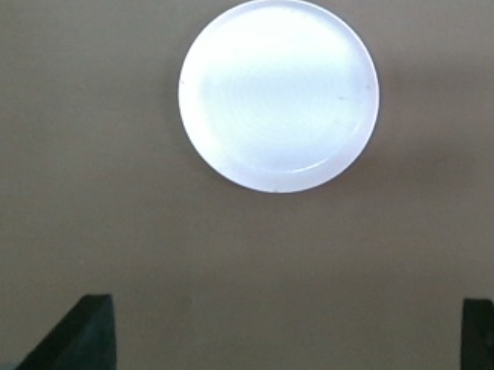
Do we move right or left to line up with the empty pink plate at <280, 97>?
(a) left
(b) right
a
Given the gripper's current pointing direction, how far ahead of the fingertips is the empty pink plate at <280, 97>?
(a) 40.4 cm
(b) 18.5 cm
a
